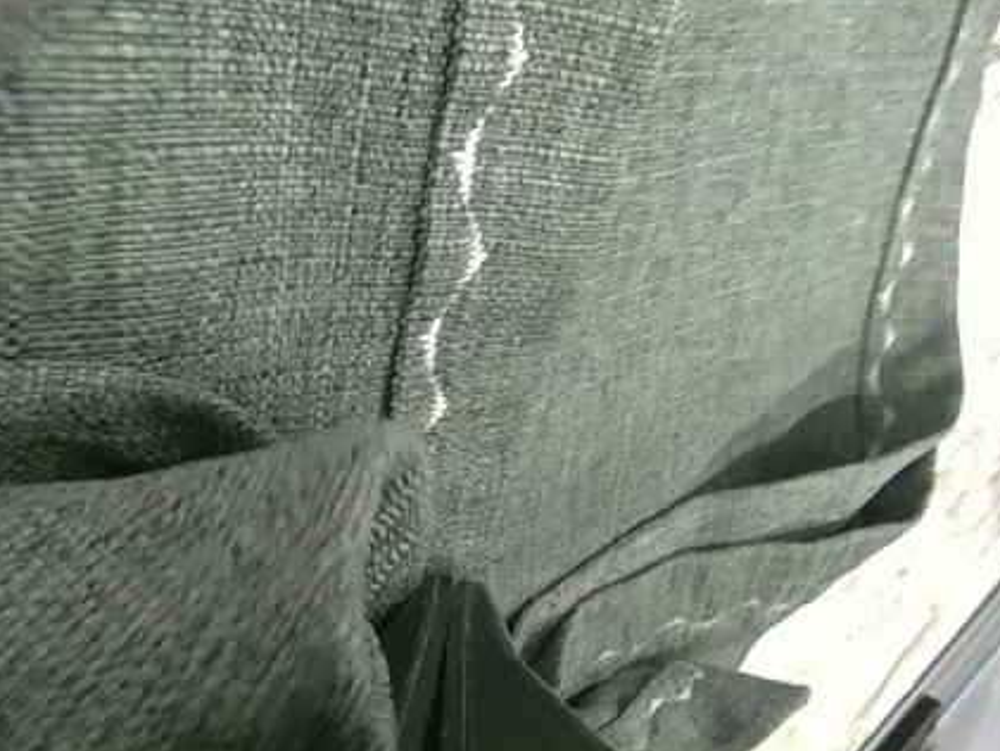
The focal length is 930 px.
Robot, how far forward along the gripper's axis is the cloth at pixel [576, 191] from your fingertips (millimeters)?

42 millimeters or so.

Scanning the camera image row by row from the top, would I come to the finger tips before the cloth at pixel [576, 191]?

Nope.

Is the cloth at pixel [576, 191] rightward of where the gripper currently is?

yep

